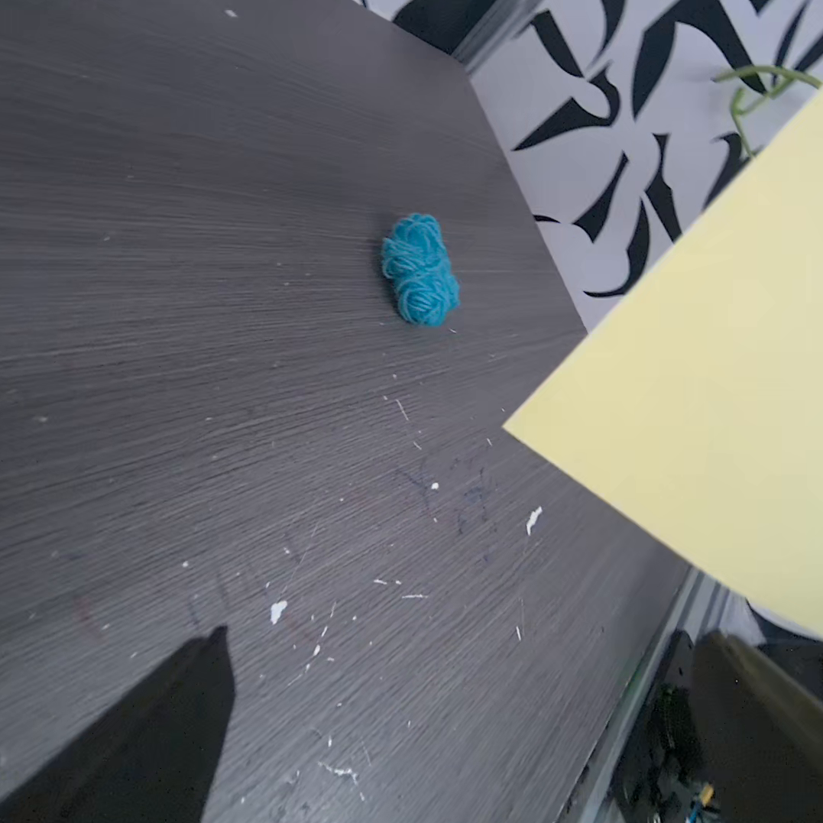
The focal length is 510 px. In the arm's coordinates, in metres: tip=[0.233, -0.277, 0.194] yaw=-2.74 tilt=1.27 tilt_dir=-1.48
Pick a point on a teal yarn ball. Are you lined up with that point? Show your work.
Teal yarn ball: at (419, 269)
Going straight down, the gripper lands at: (128, 743)
Gap right in the image: about 0.095 m
Gap up in the image: about 0.298 m
Image right, in the arm's axes = (cos(yaw), sin(yaw)) = (cos(-2.74), sin(-2.74)) = (-0.920, -0.391)
Image up, in the arm's axes = (-sin(yaw), cos(yaw)) = (0.391, -0.920)
Move = gap right * image right + gap up * image up = 0.095 * (-0.920, -0.391) + 0.298 * (0.391, -0.920) = (0.029, -0.311) m
Goal = tip + move = (0.233, -0.277) + (0.029, -0.311) = (0.262, -0.588) m
Length of the move = sqrt(0.029^2 + (-0.311)^2) = 0.312 m
Lined up (within 0.02 m)? 0.312 >= 0.02, so no
